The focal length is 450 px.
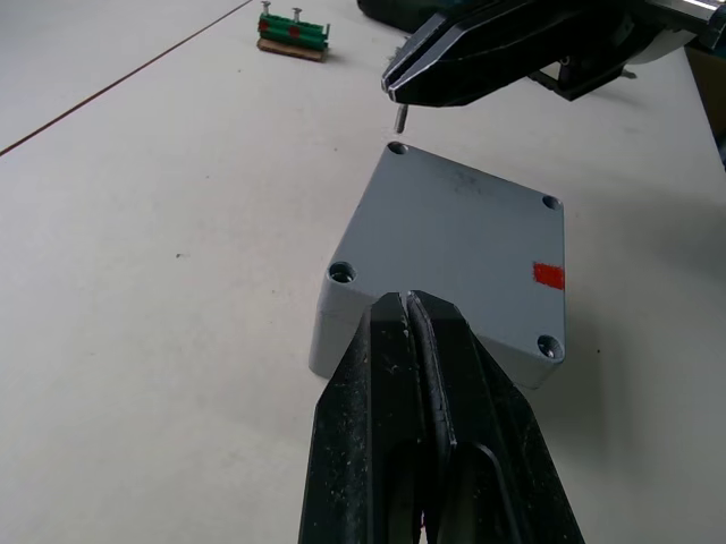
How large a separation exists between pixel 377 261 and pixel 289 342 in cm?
5.8

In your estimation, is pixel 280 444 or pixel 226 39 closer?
pixel 280 444

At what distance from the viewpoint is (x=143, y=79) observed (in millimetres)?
263

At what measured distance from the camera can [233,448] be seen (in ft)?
0.471

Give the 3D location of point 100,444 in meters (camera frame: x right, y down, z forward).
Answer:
(-0.083, 0.055, 0.138)

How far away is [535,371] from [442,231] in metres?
0.053

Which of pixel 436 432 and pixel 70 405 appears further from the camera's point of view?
pixel 70 405

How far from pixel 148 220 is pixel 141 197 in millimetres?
15

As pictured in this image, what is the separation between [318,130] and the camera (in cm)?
26.4

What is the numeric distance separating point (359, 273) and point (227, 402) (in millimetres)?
67

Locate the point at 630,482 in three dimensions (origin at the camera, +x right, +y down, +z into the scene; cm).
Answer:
(9.6, 7.7, 16.0)

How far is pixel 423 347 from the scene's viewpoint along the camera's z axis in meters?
0.073

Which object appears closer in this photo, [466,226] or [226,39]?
[466,226]

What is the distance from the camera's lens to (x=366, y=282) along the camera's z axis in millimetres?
131

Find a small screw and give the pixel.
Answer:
(399, 118)

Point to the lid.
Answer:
(471, 232)

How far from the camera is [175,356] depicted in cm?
16.1

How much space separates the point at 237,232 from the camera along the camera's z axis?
0.204 m

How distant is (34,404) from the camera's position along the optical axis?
0.467ft
